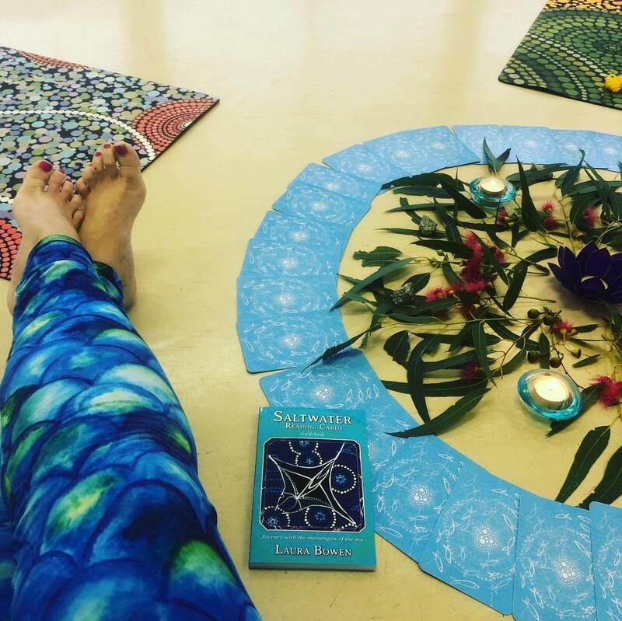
Input: How far away from the viewer does the guidebook at column 312, row 491 sit, in metres? Leave out the unit.
Output: 0.888
Input: How much distance separates the camera from pixel column 183, row 172, in metres? Leave out the unit.
Output: 1.236
Input: Along the viewing direction, how far away is the lit tealight candle at column 550, row 392, in metres? Leave out the unit.
Output: 0.946
Input: I need to know: is the blue glass candle holder at column 550, row 394 over 0.4 m from the camera? Return a boolean.
Output: true
Input: Checking: how far is the eucalyptus leaf at column 445, row 416 from my camera right now, in metres? Leave out the unit.
Output: 0.940
Input: Please tell me the depth of pixel column 507, row 526 as seen from the camera. Give it in metres. Leave out the unit.
Output: 0.868
